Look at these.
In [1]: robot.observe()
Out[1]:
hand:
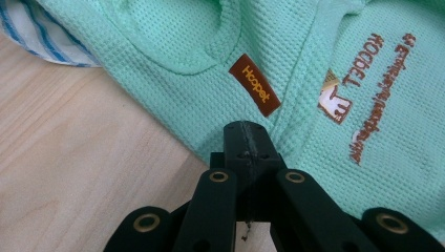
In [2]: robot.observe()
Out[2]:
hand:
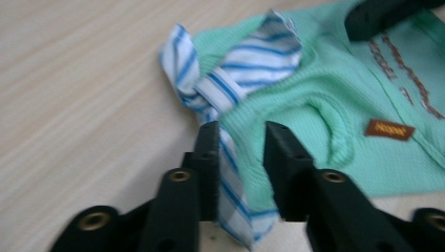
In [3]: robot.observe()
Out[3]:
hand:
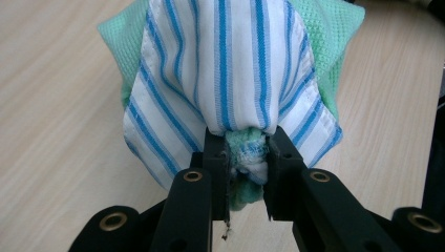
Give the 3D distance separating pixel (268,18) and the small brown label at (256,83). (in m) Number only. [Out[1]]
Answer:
0.034
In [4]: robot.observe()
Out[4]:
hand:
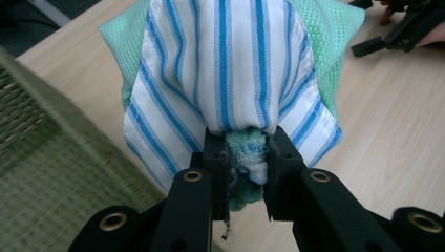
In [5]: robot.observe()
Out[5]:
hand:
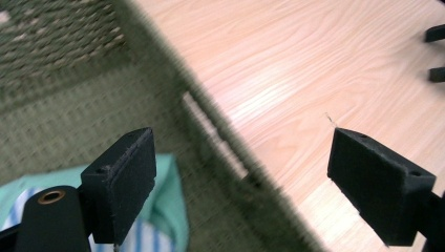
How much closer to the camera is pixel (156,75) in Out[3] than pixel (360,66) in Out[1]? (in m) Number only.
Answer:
0.036
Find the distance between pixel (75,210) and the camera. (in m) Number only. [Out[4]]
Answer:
0.263
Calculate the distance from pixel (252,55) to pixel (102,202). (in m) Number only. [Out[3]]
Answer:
0.161
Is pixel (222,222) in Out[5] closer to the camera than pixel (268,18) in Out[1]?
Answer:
no
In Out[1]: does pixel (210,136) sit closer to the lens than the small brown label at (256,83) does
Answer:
yes
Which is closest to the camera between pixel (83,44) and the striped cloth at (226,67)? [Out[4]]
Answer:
striped cloth at (226,67)
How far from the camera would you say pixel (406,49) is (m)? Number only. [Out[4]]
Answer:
0.318
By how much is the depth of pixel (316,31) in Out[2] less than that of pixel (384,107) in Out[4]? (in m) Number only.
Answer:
0.136
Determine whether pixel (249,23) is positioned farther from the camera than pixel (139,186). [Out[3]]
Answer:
no
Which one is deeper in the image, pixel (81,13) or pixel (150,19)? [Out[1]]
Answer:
pixel (150,19)
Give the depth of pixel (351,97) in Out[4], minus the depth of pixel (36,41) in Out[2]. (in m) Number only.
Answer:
0.163
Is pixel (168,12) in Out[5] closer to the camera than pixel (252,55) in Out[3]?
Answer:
no
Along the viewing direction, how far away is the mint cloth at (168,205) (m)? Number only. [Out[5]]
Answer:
0.208
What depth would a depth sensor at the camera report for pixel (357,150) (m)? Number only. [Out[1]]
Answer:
0.118
